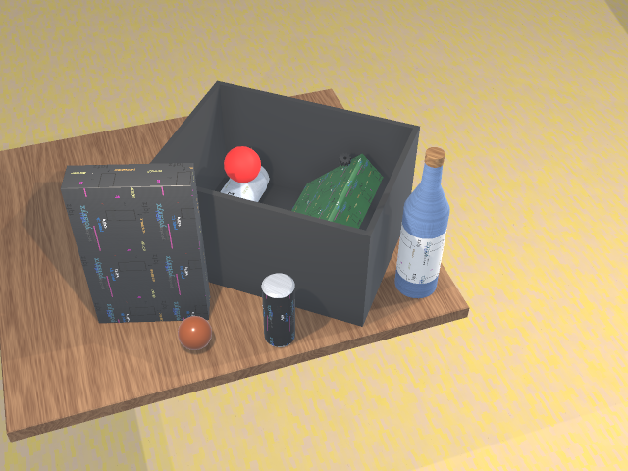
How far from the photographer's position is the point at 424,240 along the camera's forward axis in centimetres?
129.8

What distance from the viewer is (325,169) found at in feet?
5.038

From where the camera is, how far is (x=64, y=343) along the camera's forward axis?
4.332 ft

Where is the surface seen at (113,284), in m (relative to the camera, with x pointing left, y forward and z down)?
(0.329, 1.283, 0.080)

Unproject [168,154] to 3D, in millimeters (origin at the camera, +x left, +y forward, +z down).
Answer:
(252, 1353, -140)

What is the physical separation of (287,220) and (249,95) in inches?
13.69

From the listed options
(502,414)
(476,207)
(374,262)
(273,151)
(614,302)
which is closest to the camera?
(374,262)

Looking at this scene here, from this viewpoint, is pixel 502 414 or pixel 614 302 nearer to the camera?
pixel 502 414

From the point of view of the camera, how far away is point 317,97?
72.49 inches

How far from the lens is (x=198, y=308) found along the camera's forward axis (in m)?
1.337

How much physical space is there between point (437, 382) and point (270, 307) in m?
0.946

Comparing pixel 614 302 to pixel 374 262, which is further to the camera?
pixel 614 302

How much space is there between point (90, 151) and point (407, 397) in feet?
3.284

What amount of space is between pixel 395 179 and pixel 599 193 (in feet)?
5.062

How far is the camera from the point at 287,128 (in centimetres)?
149.8

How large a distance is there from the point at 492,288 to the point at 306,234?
46.95 inches

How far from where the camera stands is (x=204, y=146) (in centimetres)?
149.3

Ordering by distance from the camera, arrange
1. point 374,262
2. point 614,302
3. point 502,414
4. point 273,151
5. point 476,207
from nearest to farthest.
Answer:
point 374,262
point 273,151
point 502,414
point 614,302
point 476,207

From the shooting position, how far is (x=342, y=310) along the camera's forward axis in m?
1.342

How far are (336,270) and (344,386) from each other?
845 millimetres

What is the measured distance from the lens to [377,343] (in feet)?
7.058

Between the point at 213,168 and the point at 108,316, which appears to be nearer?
the point at 108,316

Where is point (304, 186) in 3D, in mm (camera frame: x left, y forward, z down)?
(19, 1587, -99)
